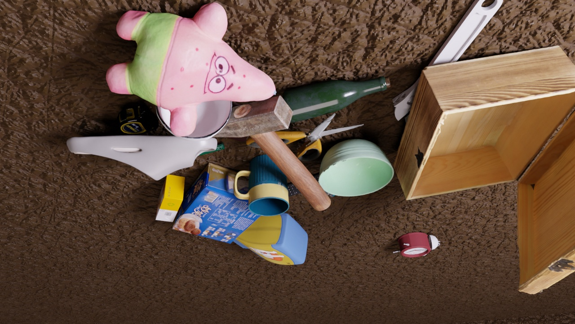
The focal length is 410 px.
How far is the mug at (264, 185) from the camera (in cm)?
86.0
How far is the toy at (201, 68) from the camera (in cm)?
58.6
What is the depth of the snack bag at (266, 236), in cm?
112.9
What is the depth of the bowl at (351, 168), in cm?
83.7
